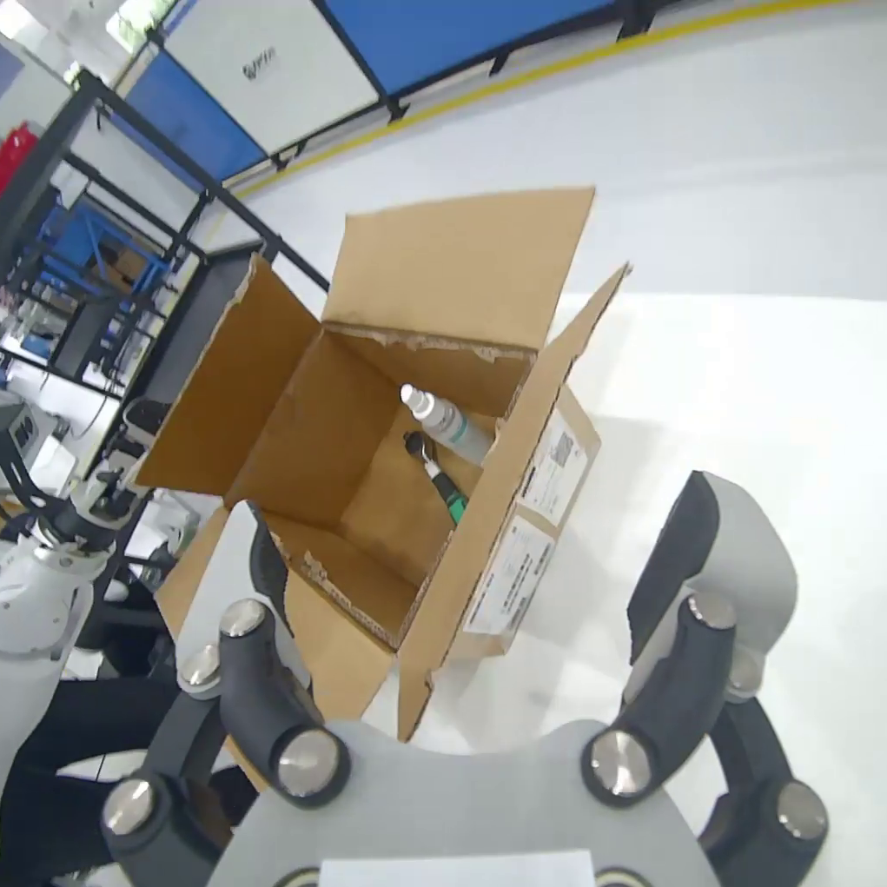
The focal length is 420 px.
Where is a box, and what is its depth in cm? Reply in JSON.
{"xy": [291, 415], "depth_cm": 47.2}
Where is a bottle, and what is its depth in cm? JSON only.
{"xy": [438, 415], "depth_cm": 40.2}
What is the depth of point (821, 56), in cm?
122.1
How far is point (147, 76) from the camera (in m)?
2.606
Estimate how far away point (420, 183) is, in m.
2.139
